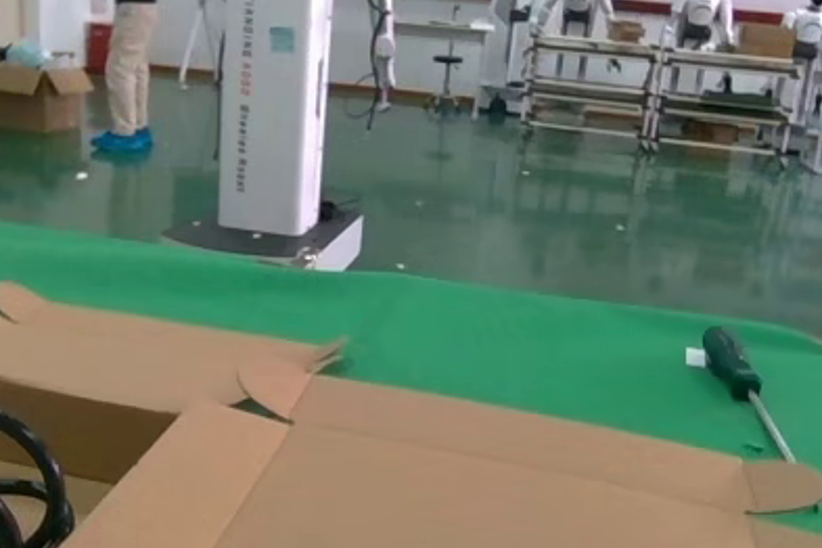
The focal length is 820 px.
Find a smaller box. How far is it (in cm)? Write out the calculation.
Position in the image: (764, 38)
Opposite edges: (742, 37), (794, 44)
Size in the image = √((794 - 742)² + (44 - 37)²) = 52 px
Real size ≈ 35.9 cm
Depth = focal length · real size / size in the image = 820 · 35.9 / 52 = 566.1 cm
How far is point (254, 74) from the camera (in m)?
2.51
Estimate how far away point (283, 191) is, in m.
2.61
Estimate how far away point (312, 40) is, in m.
2.48
